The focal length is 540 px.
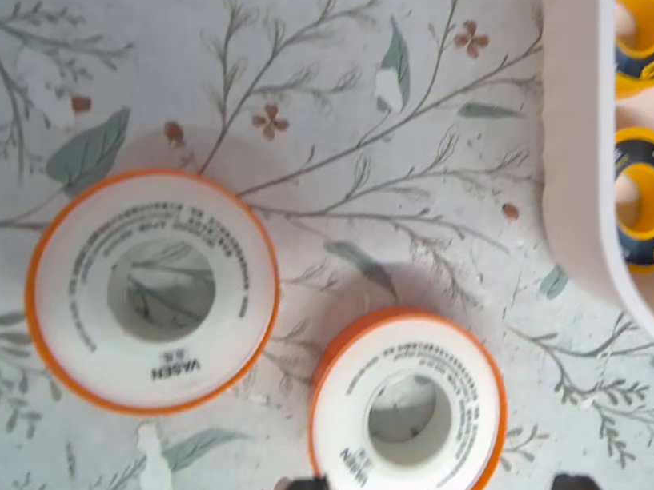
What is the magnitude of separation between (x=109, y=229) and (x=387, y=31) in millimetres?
115

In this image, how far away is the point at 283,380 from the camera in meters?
0.211

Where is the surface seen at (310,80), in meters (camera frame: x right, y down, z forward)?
(-0.005, -0.059, 0.206)

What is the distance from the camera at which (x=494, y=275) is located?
0.699ft

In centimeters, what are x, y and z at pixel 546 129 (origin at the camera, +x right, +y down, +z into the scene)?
(8.8, -4.4, 20.2)

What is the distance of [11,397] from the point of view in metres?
0.208

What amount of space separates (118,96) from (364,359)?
11.9 centimetres

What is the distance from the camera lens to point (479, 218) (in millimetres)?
212

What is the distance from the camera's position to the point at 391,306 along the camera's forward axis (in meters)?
0.211

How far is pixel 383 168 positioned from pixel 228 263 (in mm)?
66

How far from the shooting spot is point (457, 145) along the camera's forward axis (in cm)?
20.9

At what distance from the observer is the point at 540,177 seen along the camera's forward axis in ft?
0.698

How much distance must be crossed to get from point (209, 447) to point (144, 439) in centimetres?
2.1

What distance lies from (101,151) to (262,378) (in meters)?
0.092

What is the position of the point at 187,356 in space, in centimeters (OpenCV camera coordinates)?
(-4.1, 3.2, 18.6)

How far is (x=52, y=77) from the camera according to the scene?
8.00 inches

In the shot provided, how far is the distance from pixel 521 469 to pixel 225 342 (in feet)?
0.422

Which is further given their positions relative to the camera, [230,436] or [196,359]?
[230,436]

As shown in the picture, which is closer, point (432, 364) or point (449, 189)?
point (432, 364)

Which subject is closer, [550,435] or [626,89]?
[626,89]

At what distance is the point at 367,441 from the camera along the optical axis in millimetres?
190
